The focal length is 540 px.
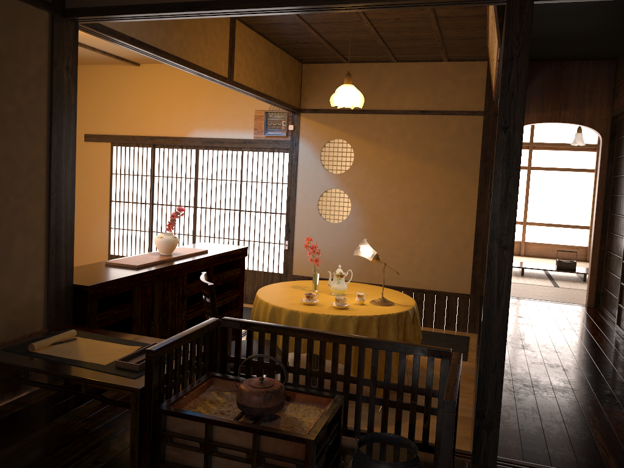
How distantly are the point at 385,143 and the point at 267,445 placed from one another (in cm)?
477

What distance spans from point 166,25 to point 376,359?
276 cm

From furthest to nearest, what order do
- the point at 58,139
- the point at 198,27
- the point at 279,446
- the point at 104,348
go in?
the point at 198,27 → the point at 58,139 → the point at 104,348 → the point at 279,446

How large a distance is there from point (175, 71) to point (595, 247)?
5463mm

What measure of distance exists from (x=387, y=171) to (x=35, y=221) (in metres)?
4.23

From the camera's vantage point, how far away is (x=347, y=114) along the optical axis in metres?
6.43

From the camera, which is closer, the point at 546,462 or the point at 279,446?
the point at 279,446

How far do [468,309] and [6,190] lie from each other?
4905mm

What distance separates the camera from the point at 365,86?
20.8 feet

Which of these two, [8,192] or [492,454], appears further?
[8,192]

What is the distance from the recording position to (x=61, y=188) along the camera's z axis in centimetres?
298

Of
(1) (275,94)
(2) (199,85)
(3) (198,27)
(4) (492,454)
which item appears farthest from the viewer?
(2) (199,85)

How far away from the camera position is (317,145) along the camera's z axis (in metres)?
6.56

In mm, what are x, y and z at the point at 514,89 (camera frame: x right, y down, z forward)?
(840, -532, 2238)

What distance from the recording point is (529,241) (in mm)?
13720

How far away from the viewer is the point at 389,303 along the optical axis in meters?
4.22

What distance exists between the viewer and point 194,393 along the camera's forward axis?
227 cm

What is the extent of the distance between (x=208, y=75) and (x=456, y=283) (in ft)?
11.7

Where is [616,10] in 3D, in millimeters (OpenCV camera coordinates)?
(2281, -1558, 4041)

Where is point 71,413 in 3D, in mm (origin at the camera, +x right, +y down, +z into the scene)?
(-1179, 957, 2649)

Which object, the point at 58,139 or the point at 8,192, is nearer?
the point at 8,192

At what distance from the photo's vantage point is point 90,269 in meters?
3.58

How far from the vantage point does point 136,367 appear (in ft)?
7.67
